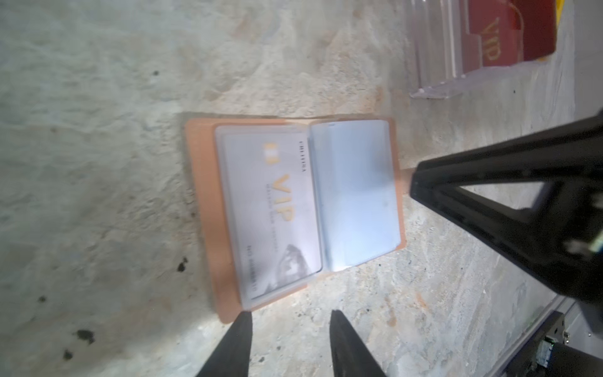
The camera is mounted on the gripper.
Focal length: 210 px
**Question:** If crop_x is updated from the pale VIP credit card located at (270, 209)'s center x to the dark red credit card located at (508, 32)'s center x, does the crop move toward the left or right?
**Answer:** Right.

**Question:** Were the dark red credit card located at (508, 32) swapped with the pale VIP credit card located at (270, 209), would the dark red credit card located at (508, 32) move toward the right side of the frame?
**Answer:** No.

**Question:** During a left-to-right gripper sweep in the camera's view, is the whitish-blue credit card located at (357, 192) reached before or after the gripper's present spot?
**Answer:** After.

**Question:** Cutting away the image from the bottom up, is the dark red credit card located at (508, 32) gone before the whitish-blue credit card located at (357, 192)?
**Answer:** No.

